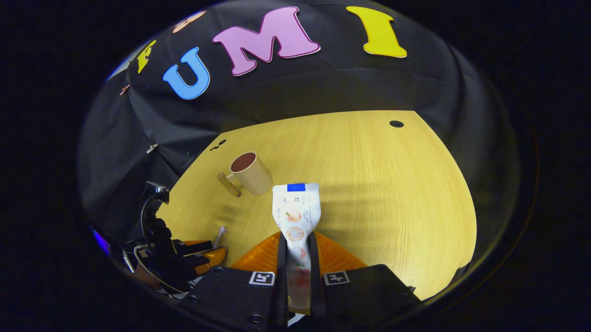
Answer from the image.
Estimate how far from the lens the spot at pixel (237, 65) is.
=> 407 mm
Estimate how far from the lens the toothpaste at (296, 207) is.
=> 128 mm
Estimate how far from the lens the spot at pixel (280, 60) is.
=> 392 mm
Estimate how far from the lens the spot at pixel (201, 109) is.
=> 629 mm
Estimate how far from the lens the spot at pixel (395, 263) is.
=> 153 mm
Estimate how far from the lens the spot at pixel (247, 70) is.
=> 431 mm
